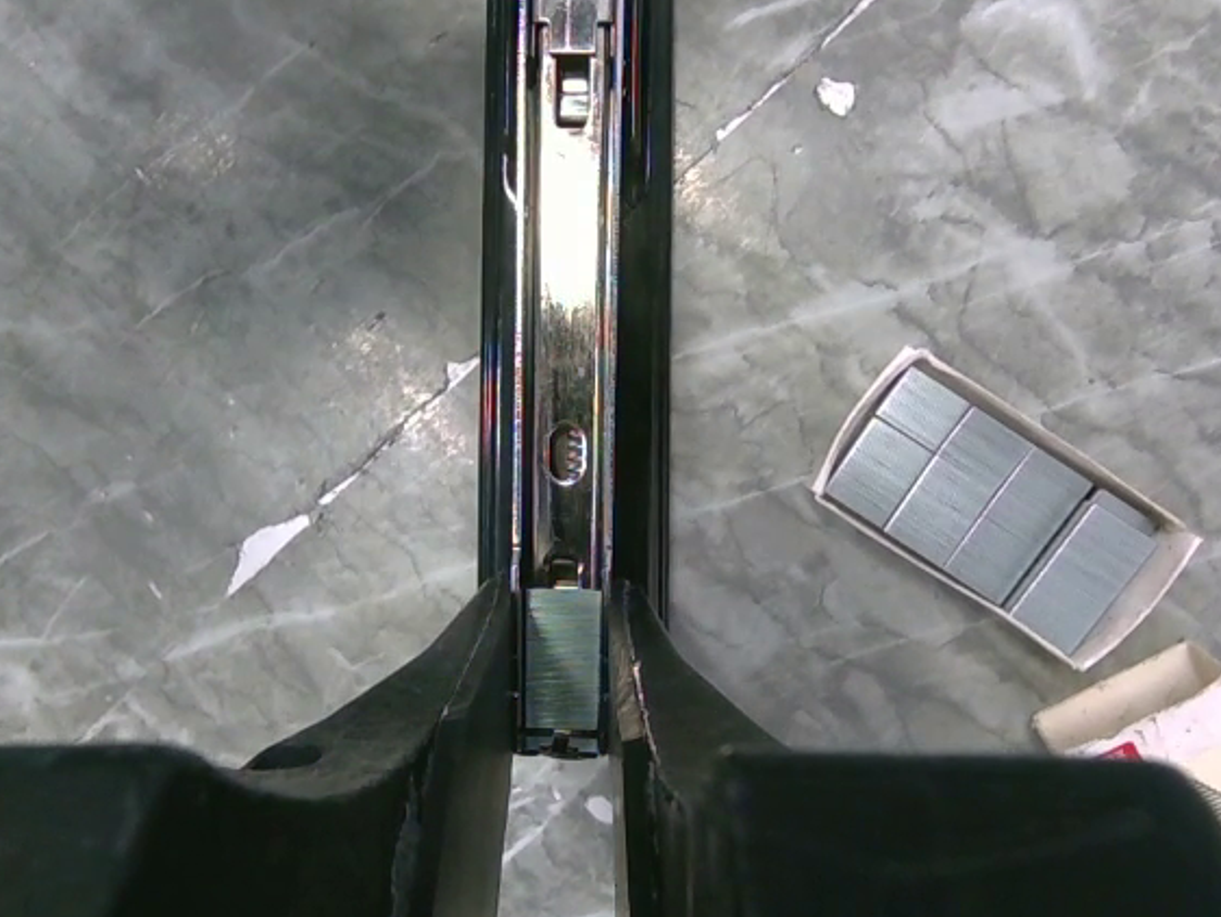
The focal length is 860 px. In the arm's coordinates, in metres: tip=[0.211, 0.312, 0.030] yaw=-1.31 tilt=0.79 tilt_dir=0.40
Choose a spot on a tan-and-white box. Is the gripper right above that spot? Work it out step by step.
Tan-and-white box: at (1174, 550)
Where the gripper would land: (581, 582)
Error right in the image ≈ 0.102 m
Error up in the image ≈ 0.010 m
Image right, in the arm's axes = (cos(yaw), sin(yaw)) = (cos(-1.31), sin(-1.31)) = (0.258, -0.966)
Image up, in the arm's axes = (-sin(yaw), cos(yaw)) = (0.966, 0.258)
Move = error right * image right + error up * image up = 0.102 * (0.258, -0.966) + 0.010 * (0.966, 0.258) = (0.036, -0.096) m
Goal = tip + move = (0.211, 0.312) + (0.036, -0.096) = (0.247, 0.216) m
Distance to move = sqrt(0.036^2 + (-0.096)^2) = 0.103 m
Lined up (within 0.02 m)? 0.103 >= 0.02, so no
